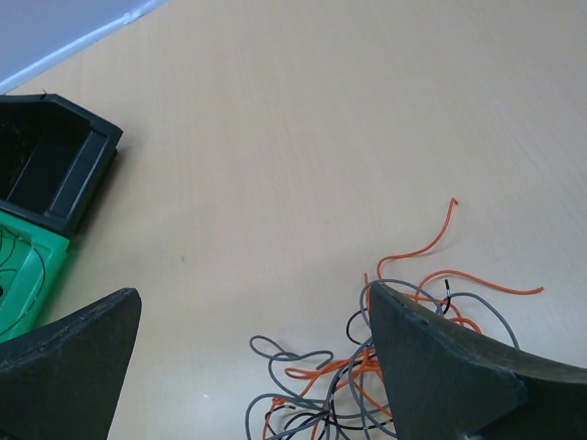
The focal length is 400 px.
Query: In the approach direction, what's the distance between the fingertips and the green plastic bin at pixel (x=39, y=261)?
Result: approx. 5.5 in
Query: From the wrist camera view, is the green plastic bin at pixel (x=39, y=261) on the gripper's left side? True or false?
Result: true
